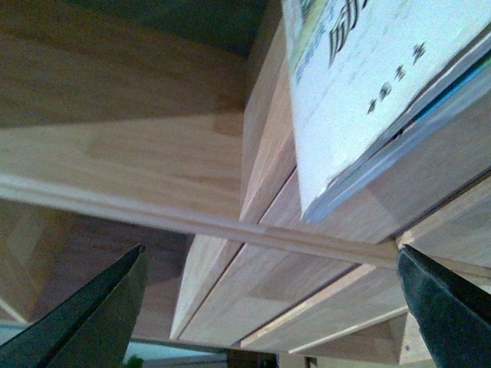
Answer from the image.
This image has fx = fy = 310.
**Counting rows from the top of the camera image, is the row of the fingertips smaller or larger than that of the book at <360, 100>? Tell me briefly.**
The row number is larger for the fingertips.

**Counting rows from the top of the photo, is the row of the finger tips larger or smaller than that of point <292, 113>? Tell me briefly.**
The row number is larger for the finger tips.

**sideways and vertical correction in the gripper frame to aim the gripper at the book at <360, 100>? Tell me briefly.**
The gripper should go 0.033 metres right and 0.043 metres up.

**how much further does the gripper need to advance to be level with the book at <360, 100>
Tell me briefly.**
0.033 metres along the approach axis.

